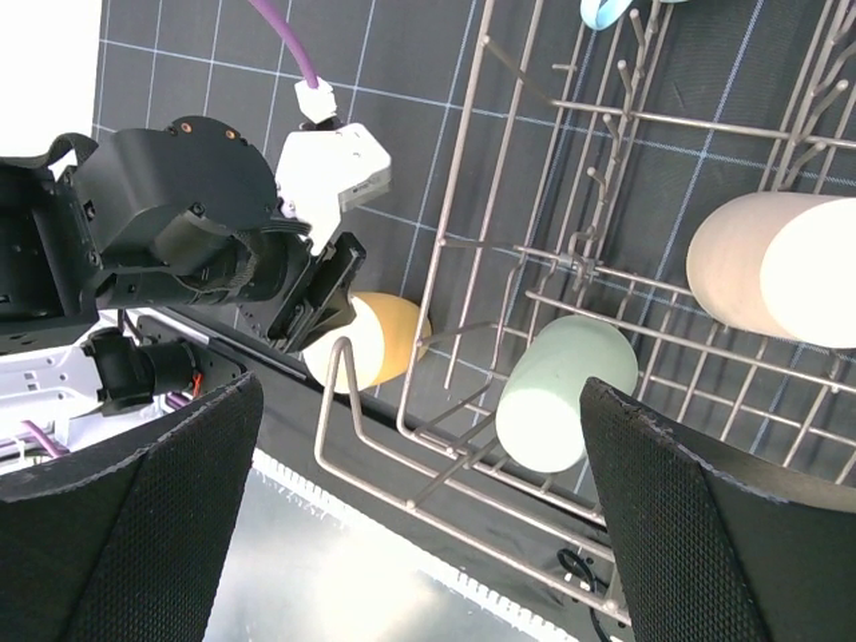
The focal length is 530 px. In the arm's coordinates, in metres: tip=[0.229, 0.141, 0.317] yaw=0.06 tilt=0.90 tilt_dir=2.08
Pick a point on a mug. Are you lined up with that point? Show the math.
Mug: pixel (539, 428)
Where the gripper would land if lowered straight down: (593, 319)
Offset right in the image ≈ -0.010 m
Offset up in the image ≈ -0.055 m
Image right, in the arm's axes = (cos(yaw), sin(yaw)) = (cos(0.06), sin(0.06)) = (0.998, 0.060)
Image up, in the arm's axes = (-sin(yaw), cos(yaw)) = (-0.060, 0.998)
Move = offset right · image right + offset up · image up = -0.010 · (0.998, 0.060) + (-0.055) · (-0.060, 0.998) = (-0.007, -0.055) m
Target = tip + move = (0.229, 0.141) + (-0.007, -0.055) = (0.222, 0.086) m
Distance to move = √((-0.007)² + (-0.055)²) = 0.055 m
Lined up (within 0.02 m)? 0.055 ≥ 0.02, so no
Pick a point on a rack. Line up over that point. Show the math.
Rack: pixel (670, 313)
Where the gripper would land if lowered straight down: (593, 319)
Offset right in the image ≈ 0.044 m
Offset up in the image ≈ 0.002 m
Image right, in the arm's axes = (cos(yaw), sin(yaw)) = (cos(0.06), sin(0.06)) = (0.998, 0.060)
Image up, in the arm's axes = (-sin(yaw), cos(yaw)) = (-0.060, 0.998)
Move = offset right · image right + offset up · image up = 0.044 · (0.998, 0.060) + 0.002 · (-0.060, 0.998) = (0.044, 0.005) m
Target = tip + move = (0.229, 0.141) + (0.044, 0.005) = (0.273, 0.146) m
Distance to move = √(0.044² + 0.005²) = 0.044 m
Lined up to begin with (within 0.02 m)? 0.044 ≥ 0.02, so no
